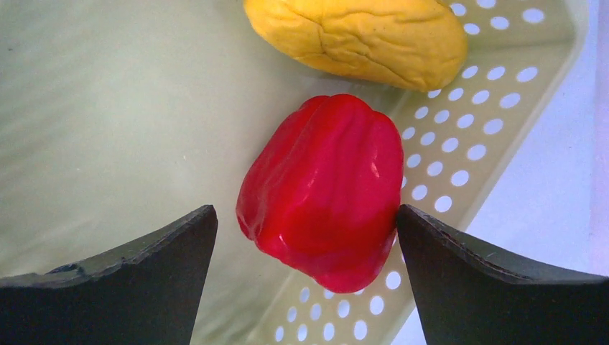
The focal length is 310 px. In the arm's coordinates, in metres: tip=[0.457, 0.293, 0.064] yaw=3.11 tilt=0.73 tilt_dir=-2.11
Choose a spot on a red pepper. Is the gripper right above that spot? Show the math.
Red pepper: pixel (323, 194)
Spot straight below the gripper: (305, 209)
Error right in the picture ≈ -0.001 m
Error up in the picture ≈ 0.014 m
Picture right, in the arm's axes = (cos(yaw), sin(yaw)) = (cos(3.11), sin(3.11)) = (-1.000, 0.032)
Picture up, in the arm's axes = (-sin(yaw), cos(yaw)) = (-0.032, -1.000)
Move = error right * picture right + error up * picture up = -0.001 * (-1.000, 0.032) + 0.014 * (-0.032, -1.000) = (0.001, -0.014) m
New position = tip + move = (0.457, 0.293) + (0.001, -0.014) = (0.458, 0.279) m
Length of the move = sqrt(0.001^2 + (-0.014)^2) = 0.014 m
Lined up (within 0.02 m)? 0.014 < 0.02, so yes
